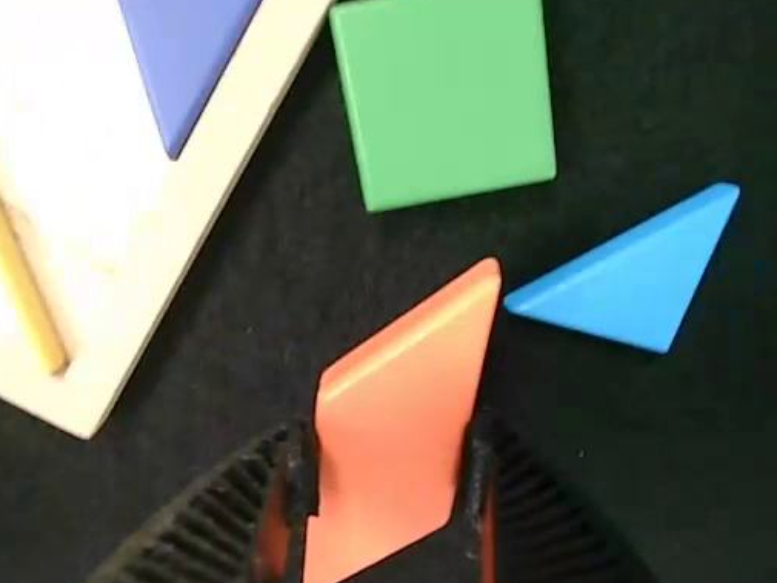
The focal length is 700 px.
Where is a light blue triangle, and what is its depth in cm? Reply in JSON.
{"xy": [631, 283], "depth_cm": 13.5}
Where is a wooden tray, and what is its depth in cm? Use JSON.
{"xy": [125, 336], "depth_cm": 13.9}
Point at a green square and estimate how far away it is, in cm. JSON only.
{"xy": [446, 89], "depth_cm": 12.1}
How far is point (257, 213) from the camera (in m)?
0.138
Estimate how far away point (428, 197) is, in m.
0.128
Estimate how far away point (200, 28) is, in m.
0.120
